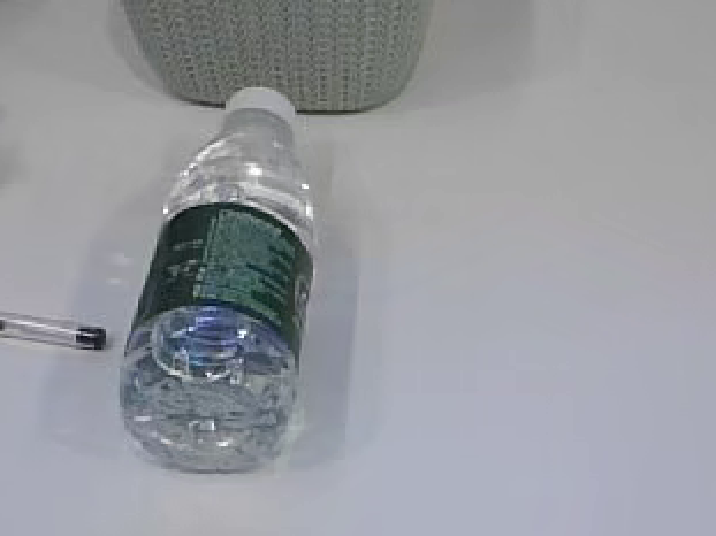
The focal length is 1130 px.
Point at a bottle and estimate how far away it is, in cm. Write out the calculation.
Position in the image: (210, 366)
Endpoints: (151, 270), (308, 290)
Size in pixels = sqrt((308 - 151)**2 + (290 - 270)**2) = 158 px
True size ~ 5.7 cm
Distance from the camera = focal length * true size / size in pixels = 1130 * 5.7 / 158 = 40.8 cm
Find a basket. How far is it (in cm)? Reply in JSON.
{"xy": [302, 1], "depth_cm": 48.1}
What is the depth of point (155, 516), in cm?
39.8
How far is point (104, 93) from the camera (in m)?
0.55
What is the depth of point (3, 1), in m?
0.60
